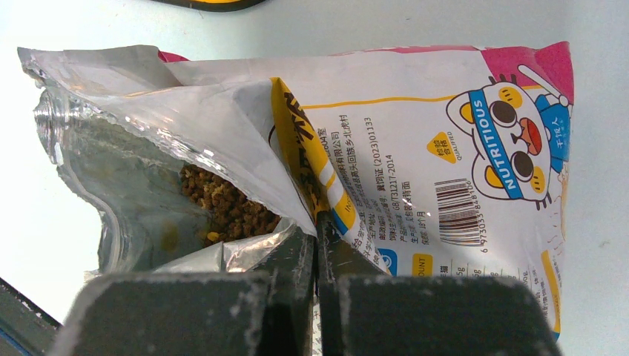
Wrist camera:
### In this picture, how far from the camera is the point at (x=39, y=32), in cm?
39.8

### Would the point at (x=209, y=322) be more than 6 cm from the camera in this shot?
No.

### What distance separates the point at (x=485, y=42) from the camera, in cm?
26.1

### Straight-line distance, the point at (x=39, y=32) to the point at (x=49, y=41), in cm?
2.1

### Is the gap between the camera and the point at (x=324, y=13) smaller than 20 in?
Yes.

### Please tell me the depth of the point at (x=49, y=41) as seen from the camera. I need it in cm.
39.4

